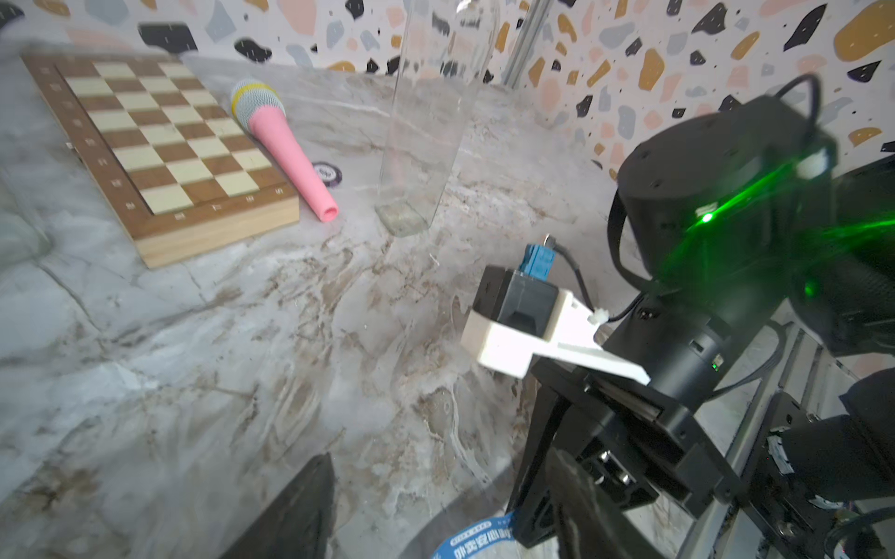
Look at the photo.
The gripper must shift which way to line up with the blue label at column 492, row 530, left or right?
right
What is the forward (approach-axis) distance from the jaw tips to the pink microphone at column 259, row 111? No need to be exact.
around 0.30 m
Please state the horizontal and vertical adjustment that aligns the gripper's axis with the wooden chessboard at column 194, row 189. No need to be exact.
left 0.20 m, up 0.04 m
What's the left-right separation from the fingertips to the pink microphone? No need to be exact.
left 0.19 m
In this wrist-cam shot, should you move up or down to point straight at the pink microphone?
up
How much does the wrist need to advance for the fingertips to be even with the blue label at column 492, row 530? No need to be exact.
around 0.04 m
